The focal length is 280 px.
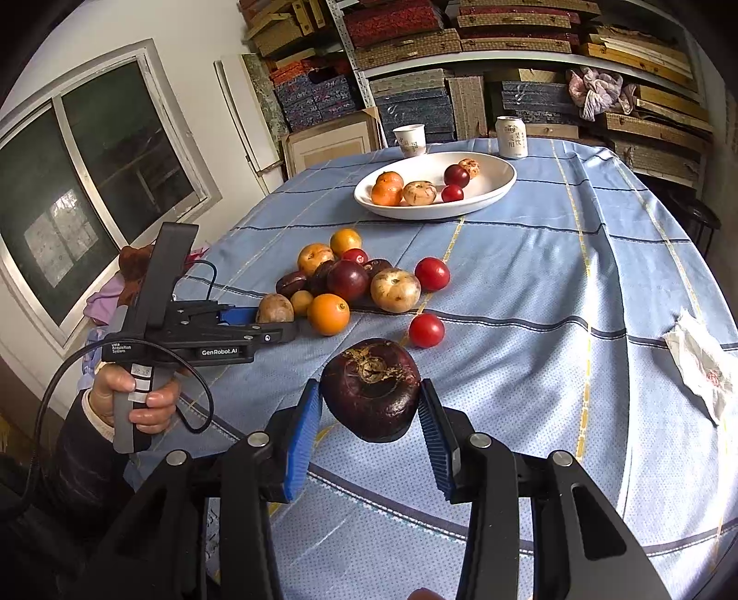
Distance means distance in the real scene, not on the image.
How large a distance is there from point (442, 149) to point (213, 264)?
0.58m

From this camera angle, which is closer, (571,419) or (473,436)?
(473,436)

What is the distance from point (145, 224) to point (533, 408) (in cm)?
160.6

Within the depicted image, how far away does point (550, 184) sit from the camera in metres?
0.36

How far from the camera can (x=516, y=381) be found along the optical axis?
0.565 ft

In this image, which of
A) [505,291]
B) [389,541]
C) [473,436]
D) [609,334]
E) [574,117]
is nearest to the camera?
[473,436]

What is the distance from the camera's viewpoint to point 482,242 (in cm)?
29.9

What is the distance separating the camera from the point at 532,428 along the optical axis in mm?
145

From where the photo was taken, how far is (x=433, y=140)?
127.7 centimetres

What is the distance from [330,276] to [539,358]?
0.627 ft

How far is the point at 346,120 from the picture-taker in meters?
1.30

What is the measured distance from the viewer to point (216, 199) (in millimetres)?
1319

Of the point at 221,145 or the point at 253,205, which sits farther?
the point at 253,205

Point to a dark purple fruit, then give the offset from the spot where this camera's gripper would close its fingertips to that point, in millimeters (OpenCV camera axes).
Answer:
(371, 392), offset (-1, -6, -18)

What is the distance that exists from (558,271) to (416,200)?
0.21m

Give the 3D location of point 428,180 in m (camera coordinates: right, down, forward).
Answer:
(0.101, -0.238, 0.457)

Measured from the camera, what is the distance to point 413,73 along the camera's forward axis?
3.377 feet

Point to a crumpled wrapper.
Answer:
(701, 364)

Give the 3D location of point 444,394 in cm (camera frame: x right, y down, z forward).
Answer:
(4.9, 5.3, 18.0)
